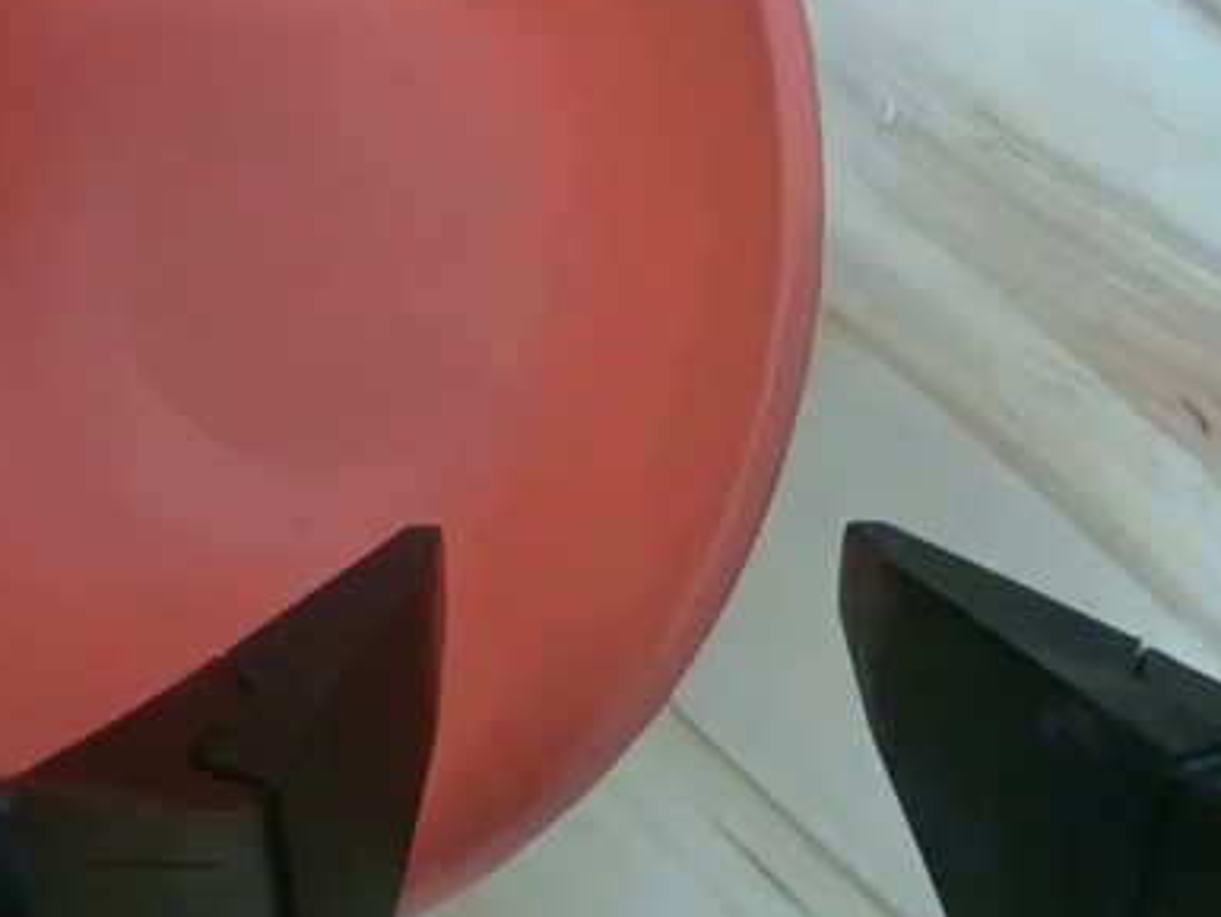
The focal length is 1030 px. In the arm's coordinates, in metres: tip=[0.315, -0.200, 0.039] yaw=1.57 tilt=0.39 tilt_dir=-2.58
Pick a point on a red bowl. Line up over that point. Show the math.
Red bowl: at (172, 169)
Spot straight below the gripper: (685, 494)
Gap right in the picture: about -0.076 m
Gap up in the picture: about 0.049 m
Picture right, in the arm's axes = (cos(yaw), sin(yaw)) = (cos(1.57), sin(1.57)) = (0.001, 1.000)
Picture up, in the arm's axes = (-sin(yaw), cos(yaw)) = (-1.000, 0.001)
Move = gap right * picture right + gap up * picture up = -0.076 * (0.001, 1.000) + 0.049 * (-1.000, 0.001) = (-0.049, -0.076) m
New position = tip + move = (0.315, -0.200) + (-0.049, -0.076) = (0.266, -0.276) m
Distance to move = sqrt((-0.049)^2 + (-0.076)^2) = 0.090 m
Lined up already (within 0.02 m)? 0.090 >= 0.02, so no
